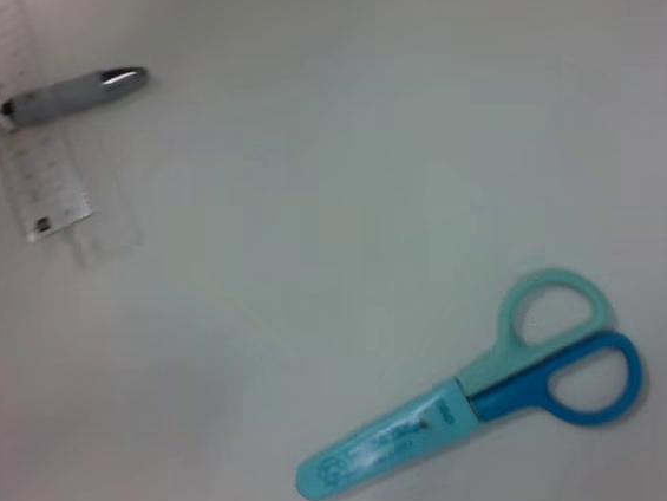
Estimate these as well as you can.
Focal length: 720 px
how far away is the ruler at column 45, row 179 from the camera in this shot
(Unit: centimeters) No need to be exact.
29cm.

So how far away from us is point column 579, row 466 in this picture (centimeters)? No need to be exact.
24cm.

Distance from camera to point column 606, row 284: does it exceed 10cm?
Yes.

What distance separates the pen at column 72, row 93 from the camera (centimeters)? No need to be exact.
28cm.

